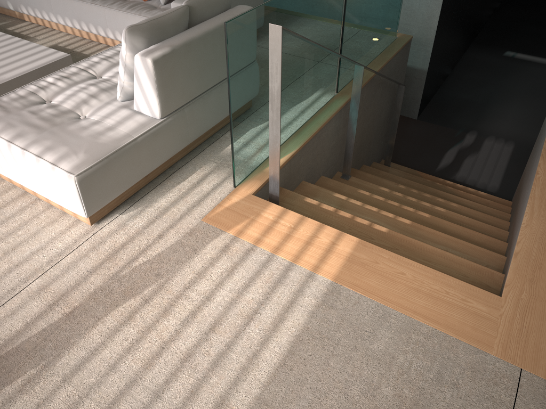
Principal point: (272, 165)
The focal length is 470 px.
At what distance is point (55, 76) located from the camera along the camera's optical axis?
9.76 ft

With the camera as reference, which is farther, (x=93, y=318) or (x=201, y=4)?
(x=201, y=4)

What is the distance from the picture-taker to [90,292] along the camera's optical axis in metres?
2.13

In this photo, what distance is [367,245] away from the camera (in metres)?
2.38

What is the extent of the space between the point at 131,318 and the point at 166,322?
157 mm

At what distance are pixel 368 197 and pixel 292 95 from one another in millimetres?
1002

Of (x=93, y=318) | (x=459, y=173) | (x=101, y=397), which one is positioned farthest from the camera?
(x=459, y=173)

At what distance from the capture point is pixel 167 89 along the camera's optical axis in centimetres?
257

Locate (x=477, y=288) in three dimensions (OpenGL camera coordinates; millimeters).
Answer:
(940, -568, -2166)

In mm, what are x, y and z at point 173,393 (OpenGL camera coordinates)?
(-373, -856, -1765)

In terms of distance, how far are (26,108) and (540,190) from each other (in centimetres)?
298

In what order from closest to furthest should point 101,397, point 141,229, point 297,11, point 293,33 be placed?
point 101,397, point 293,33, point 141,229, point 297,11

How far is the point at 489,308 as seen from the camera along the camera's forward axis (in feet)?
6.81

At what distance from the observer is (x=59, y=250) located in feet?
7.69

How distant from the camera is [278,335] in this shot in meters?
1.96

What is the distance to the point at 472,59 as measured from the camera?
7.85 meters

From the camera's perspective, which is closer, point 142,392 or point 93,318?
point 142,392

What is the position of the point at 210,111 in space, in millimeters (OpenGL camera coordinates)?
(-392, 338, -2976)

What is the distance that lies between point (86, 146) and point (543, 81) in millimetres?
7098

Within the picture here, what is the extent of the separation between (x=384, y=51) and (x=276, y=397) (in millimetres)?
3379

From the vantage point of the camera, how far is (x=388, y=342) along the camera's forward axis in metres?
1.94

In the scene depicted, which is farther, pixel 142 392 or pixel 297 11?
pixel 297 11

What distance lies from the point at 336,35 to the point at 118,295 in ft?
7.30
